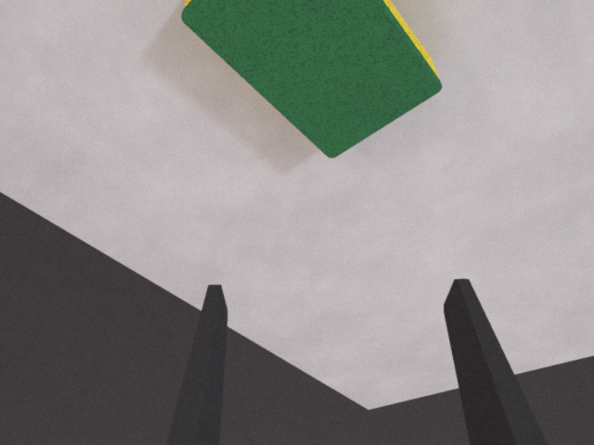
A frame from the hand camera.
Is the point at (113,230) found on the right side of the jaws from the camera's view?
a) Yes
b) No
b)
Which direction and how far sideways to align the fingertips with the point at (58,111)?
a) left 5.5 inches
b) right 5.5 inches
a)
How far across, left or right, is the point at (64,106) from the jaws?
a) right 5.3 inches
b) left 5.3 inches
b)
The distance from the gripper fingertips to the sponge near (321,61) is what?
a) 0.7 inches
b) 2.4 inches
c) 4.7 inches
d) 1.3 inches
c)
From the tips of the fingers, how far forward along the approach axis is the point at (58,111)?
a) 5.7 inches
b) 2.9 inches
c) 11.2 inches
a)
